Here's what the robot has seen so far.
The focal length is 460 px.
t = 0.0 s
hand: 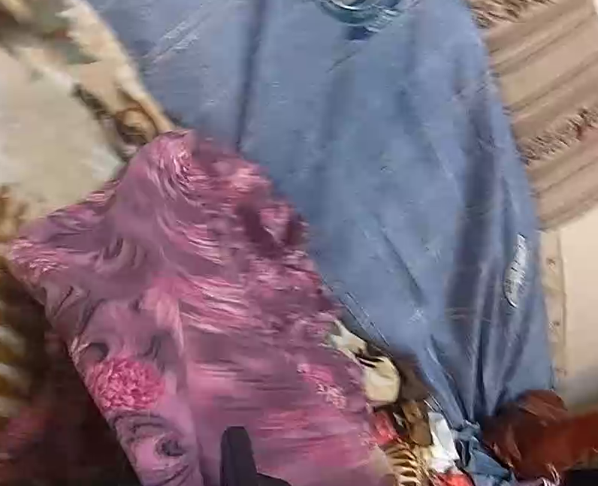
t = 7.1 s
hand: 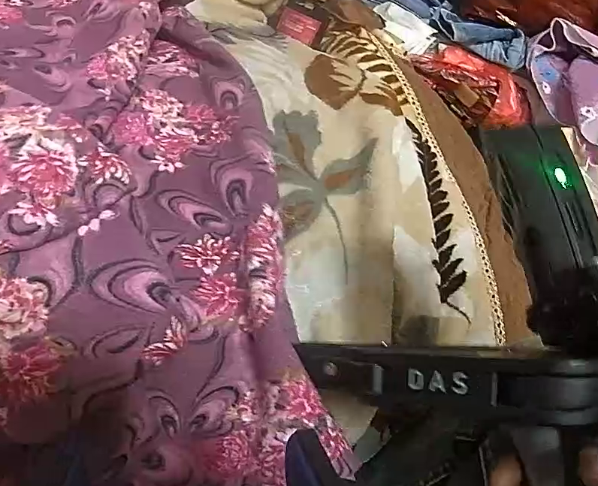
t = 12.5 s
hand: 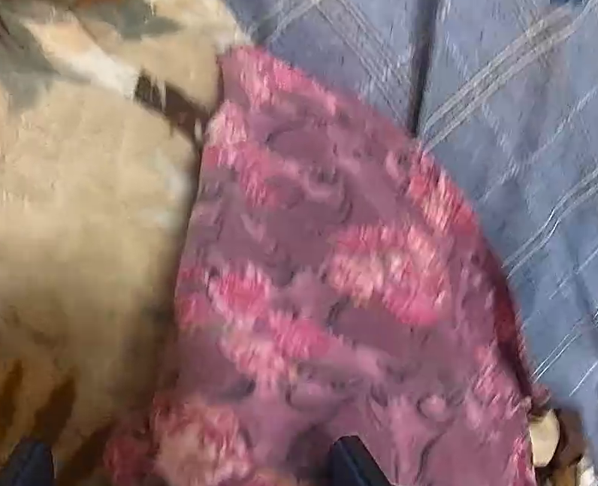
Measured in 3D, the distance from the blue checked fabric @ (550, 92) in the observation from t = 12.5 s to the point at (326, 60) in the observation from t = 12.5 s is 187mm.
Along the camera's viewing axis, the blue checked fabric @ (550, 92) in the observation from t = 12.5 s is 322mm out.
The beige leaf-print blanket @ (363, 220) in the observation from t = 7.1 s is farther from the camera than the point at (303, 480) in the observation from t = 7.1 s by 205mm.
